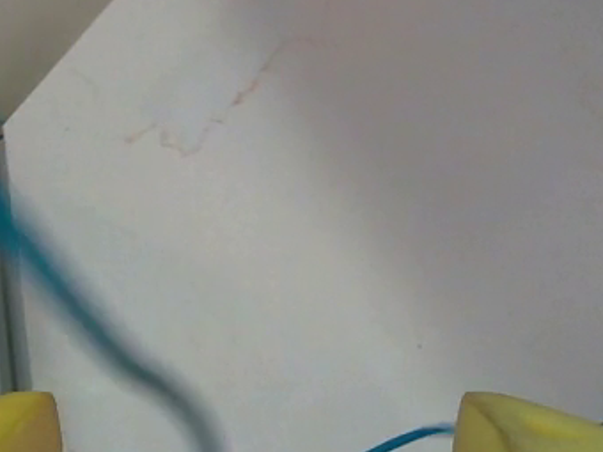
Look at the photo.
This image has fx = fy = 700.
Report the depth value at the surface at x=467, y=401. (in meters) 0.095 meters.
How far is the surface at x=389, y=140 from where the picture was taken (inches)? 11.8 inches.
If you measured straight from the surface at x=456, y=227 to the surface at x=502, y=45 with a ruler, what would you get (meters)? 0.078 meters.
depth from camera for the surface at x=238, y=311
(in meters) 0.316 meters.
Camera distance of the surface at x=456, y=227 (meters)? 0.264 meters.
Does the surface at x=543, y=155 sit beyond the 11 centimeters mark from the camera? Yes.
